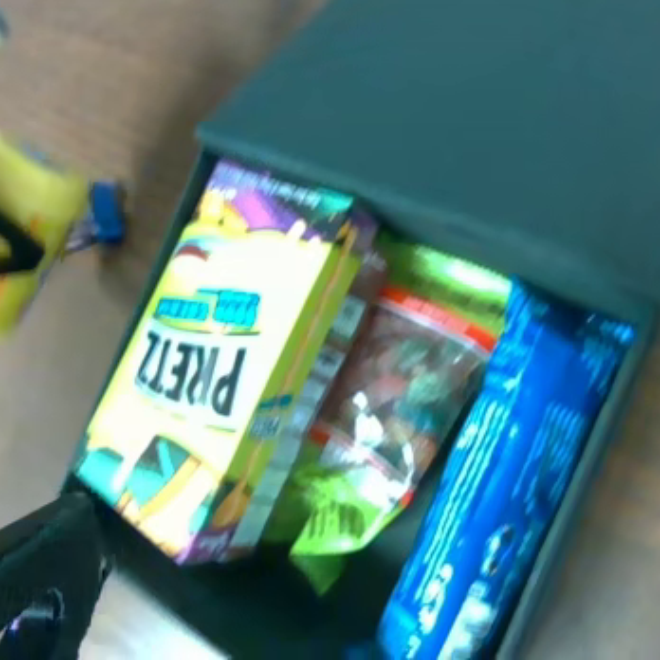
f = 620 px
With x growing to the right, is centre_x minus the box located at (518, 109)'s x greater than zero?
No
Because of the blue packet located at (560, 349), which side of the frame is the safe lane, left or right?
Left
